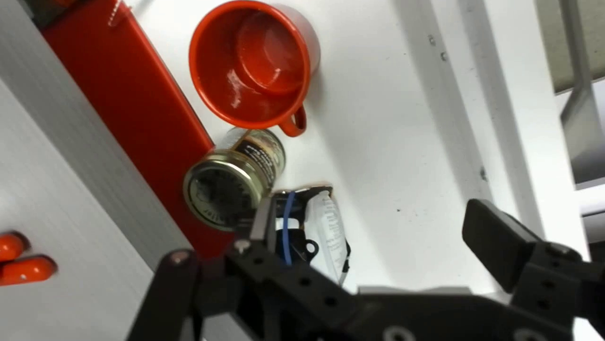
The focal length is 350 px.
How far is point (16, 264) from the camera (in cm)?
23.1
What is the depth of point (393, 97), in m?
0.308
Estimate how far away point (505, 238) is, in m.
0.130
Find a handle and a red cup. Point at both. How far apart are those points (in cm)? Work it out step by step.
Handle: at (293, 127), depth ≈ 32.0 cm
Red cup: at (255, 43), depth ≈ 30.8 cm
Offset across the image ≈ 8.0 cm
Depth offset = 32.0 - 30.8 = 1.2 cm
Total distance = sqrt(offset across the image^2 + depth offset^2) = sqrt(8.0^2 + 1.2^2) = 8.1 cm
